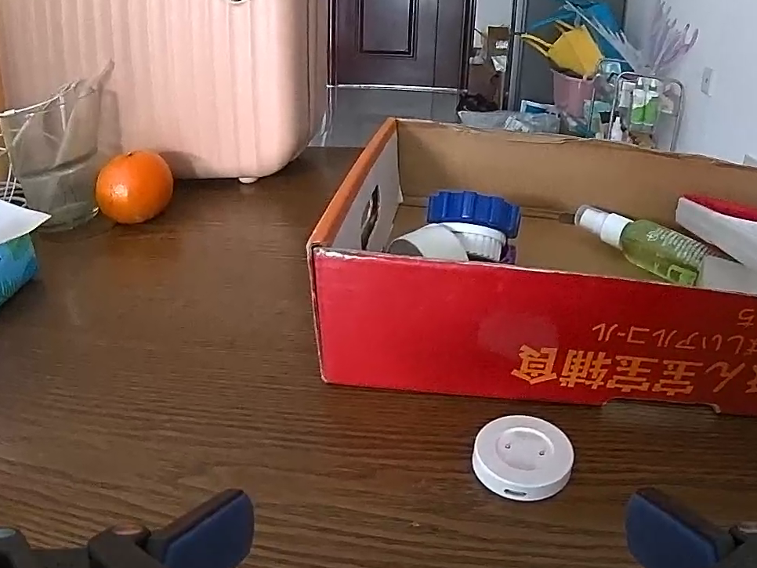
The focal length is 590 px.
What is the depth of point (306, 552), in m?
0.198
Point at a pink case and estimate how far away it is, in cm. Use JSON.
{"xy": [161, 38], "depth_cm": 38.9}
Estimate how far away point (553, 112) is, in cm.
263.4
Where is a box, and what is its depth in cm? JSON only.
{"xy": [601, 361], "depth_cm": 25.1}
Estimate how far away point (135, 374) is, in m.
0.272
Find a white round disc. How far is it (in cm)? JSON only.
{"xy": [523, 458], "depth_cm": 22.9}
